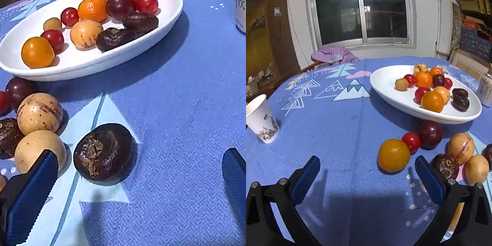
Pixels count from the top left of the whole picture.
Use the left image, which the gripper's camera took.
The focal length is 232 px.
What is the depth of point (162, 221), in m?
0.13
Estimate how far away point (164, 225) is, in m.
0.13
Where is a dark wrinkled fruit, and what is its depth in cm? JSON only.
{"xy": [105, 152], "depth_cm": 15.3}
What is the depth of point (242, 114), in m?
0.17
